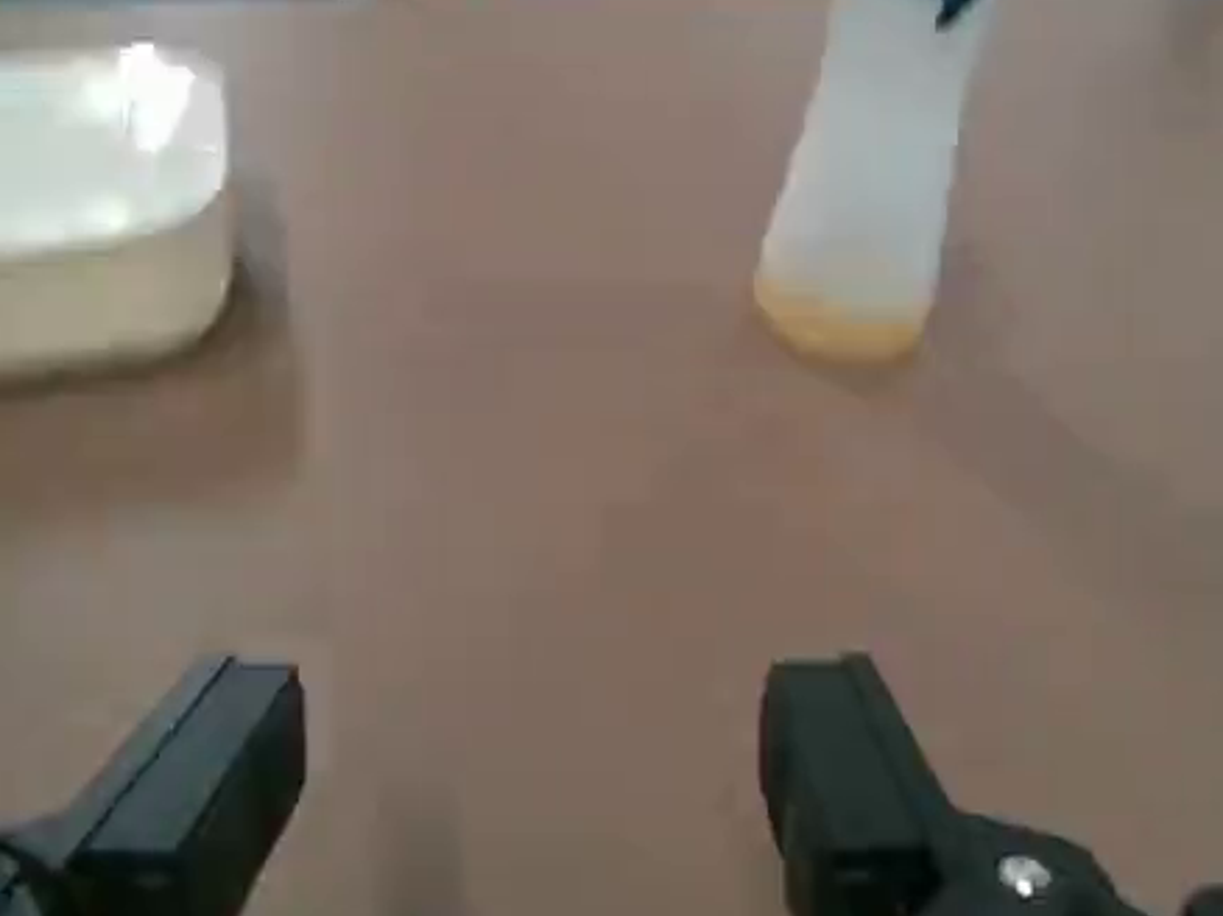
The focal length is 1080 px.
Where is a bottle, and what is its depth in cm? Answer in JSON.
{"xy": [853, 252], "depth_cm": 37.2}
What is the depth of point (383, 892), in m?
0.244
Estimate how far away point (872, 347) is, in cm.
40.0
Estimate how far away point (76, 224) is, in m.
0.330
